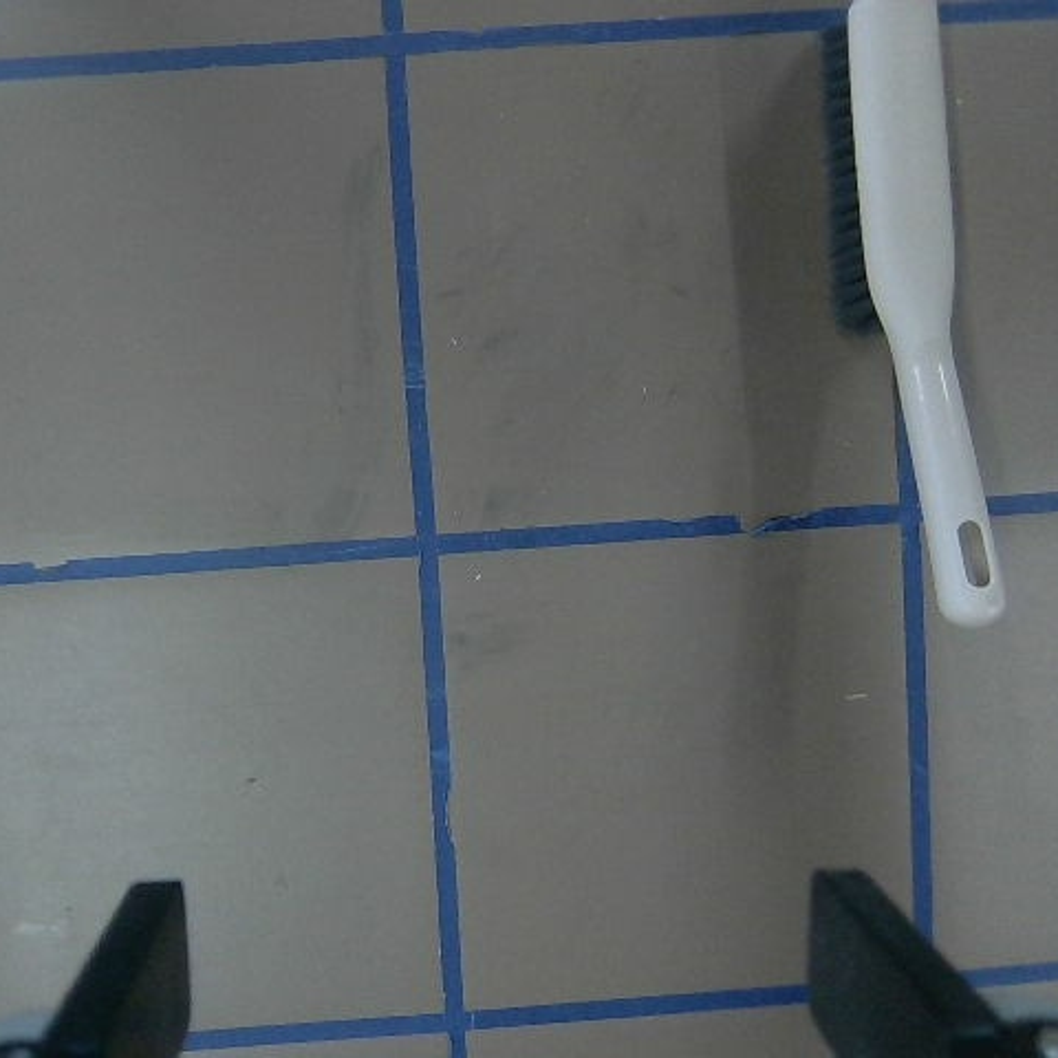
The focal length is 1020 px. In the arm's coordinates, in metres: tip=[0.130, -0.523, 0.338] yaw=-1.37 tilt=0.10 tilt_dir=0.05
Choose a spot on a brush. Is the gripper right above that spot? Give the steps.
Brush: at (884, 89)
Where the gripper would land: (434, 653)
Offset right in the picture: about 0.197 m
Offset up in the picture: about 0.246 m
Picture right, in the arm's axes = (cos(yaw), sin(yaw)) = (cos(-1.37), sin(-1.37)) = (0.199, -0.980)
Picture up, in the arm's axes = (-sin(yaw), cos(yaw)) = (0.980, 0.199)
Move = offset right * picture right + offset up * picture up = 0.197 * (0.199, -0.980) + 0.246 * (0.980, 0.199) = (0.280, -0.144) m
Target = tip + move = (0.130, -0.523) + (0.280, -0.144) = (0.410, -0.667) m
Distance to move = sqrt(0.280^2 + (-0.144)^2) = 0.315 m
Lined up (within 0.02 m)? 0.315 >= 0.02, so no
